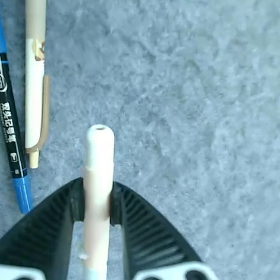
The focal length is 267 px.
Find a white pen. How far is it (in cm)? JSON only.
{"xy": [97, 167], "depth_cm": 11.4}
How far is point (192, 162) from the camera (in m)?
0.188
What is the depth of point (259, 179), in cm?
19.6
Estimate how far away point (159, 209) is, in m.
0.196
